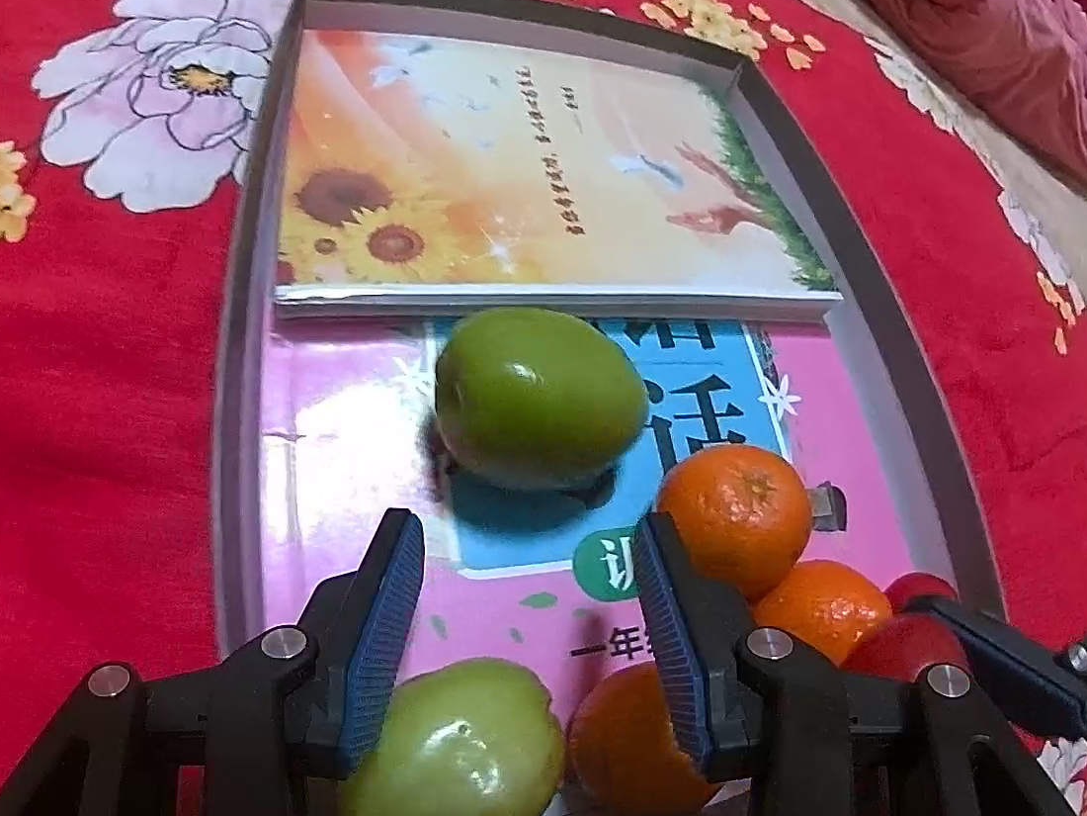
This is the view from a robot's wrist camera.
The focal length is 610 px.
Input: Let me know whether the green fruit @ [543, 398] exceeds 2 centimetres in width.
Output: yes
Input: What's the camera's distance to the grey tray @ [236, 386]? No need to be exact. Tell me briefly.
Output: 13 centimetres, roughly.
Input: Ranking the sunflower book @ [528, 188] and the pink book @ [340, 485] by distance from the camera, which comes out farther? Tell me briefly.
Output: The sunflower book.
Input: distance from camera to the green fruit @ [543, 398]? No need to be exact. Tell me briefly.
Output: It's 13 centimetres away.
